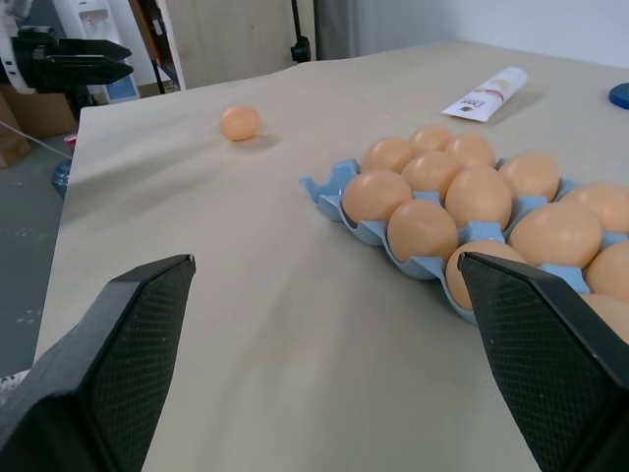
### What's the z-distance of the carton located at [330, 187] from the camera? Tell me briefly.
From where the picture was taken, the carton located at [330, 187] is about 346 millimetres away.

